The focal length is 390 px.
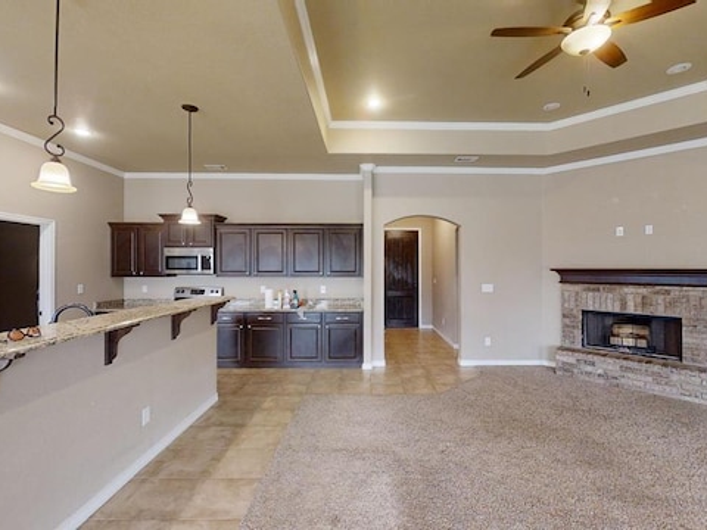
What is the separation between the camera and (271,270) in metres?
5.74

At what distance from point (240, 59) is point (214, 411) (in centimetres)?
317

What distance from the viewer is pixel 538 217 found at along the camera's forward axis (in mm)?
5489

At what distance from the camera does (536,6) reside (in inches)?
105

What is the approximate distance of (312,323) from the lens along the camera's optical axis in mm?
5475

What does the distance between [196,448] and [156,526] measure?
36.0 inches

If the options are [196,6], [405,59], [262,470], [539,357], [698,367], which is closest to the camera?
[196,6]

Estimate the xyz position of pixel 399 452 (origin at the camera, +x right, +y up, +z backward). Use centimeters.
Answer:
(37, -145, -296)

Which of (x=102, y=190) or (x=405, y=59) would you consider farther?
(x=102, y=190)

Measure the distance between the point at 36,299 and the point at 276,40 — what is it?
4.36m

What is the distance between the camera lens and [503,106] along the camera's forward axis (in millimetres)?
4290

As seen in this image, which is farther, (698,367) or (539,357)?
(539,357)

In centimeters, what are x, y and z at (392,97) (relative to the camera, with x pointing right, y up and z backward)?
(43, 180, -414)

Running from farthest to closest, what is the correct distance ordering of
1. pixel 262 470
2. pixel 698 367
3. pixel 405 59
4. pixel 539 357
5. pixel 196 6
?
1. pixel 539 357
2. pixel 698 367
3. pixel 405 59
4. pixel 262 470
5. pixel 196 6

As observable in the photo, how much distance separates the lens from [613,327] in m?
4.90

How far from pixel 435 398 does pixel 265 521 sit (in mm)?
2401

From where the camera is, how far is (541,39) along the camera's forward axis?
9.88 ft

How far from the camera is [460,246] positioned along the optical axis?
18.4 feet

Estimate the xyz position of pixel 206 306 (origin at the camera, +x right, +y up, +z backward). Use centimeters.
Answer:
(-145, -42, -392)

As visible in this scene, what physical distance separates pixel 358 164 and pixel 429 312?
4886mm

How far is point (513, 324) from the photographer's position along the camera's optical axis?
553 centimetres

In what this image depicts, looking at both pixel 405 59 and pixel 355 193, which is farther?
pixel 355 193

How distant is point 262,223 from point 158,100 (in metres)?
2.61
